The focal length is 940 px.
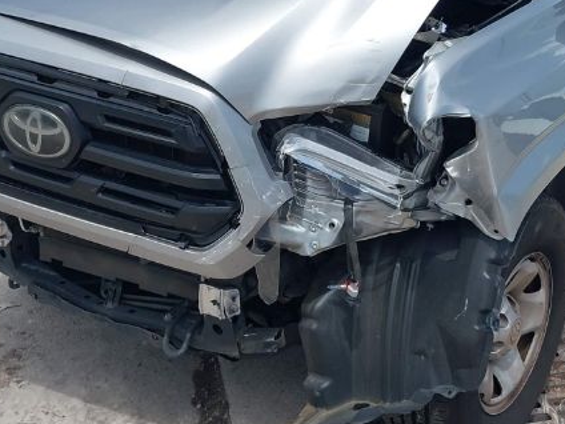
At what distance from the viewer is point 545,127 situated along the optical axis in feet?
8.80

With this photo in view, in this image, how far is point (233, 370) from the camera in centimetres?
351

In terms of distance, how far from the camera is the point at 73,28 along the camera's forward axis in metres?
2.56

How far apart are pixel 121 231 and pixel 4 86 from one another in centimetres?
53

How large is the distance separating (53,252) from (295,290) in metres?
0.82

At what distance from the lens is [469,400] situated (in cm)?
276

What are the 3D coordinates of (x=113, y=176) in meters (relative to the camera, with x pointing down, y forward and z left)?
(-0.10, 2.58, 0.46)

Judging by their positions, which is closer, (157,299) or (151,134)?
(151,134)

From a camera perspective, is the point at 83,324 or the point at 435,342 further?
the point at 83,324

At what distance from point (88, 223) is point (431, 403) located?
109 centimetres

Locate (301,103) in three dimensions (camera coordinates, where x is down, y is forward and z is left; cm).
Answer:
(-28, 240, -5)

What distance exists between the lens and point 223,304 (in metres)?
2.62

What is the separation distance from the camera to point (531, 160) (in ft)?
8.52

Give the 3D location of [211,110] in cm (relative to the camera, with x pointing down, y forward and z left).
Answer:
(-25, 233, 18)

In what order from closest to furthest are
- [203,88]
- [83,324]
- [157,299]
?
[203,88] < [157,299] < [83,324]

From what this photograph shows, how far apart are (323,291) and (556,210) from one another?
82 cm

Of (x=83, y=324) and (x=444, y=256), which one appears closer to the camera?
(x=444, y=256)

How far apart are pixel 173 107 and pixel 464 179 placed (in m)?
0.76

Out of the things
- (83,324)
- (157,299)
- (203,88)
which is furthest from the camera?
(83,324)

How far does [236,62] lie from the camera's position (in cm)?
240

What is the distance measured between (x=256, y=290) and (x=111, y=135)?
595 millimetres

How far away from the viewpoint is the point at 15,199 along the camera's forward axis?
8.94ft

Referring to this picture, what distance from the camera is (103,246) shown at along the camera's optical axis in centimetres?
273
